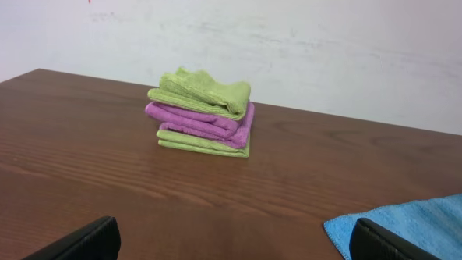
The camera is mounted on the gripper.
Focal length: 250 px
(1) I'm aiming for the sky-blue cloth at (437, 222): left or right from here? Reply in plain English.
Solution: The sky-blue cloth at (437, 222) is positioned to the gripper's right.
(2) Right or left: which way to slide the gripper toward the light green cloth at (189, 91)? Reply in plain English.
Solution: Relative to my fingers, the light green cloth at (189, 91) is on my left.
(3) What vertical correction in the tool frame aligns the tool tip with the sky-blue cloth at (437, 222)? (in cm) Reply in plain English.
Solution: In the gripper's frame, the vertical correction needed to align with the sky-blue cloth at (437, 222) is 18.2 cm down.
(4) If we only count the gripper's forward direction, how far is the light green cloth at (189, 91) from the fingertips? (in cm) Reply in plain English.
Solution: In the gripper's forward direction, the gap from the tips to the light green cloth at (189, 91) measures 31.1 cm.
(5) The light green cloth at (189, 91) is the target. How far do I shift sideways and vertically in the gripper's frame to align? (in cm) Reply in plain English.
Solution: Aligning the claw with the light green cloth at (189, 91) in the gripper frame takes 6.6 cm to the left and 3.2 cm down.
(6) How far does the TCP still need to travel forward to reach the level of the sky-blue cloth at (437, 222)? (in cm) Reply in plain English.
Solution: Only counting the approach direction, the sky-blue cloth at (437, 222) is forward of the fingertip plane by 19.1 cm.
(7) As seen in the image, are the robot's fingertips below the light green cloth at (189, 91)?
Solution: Yes.
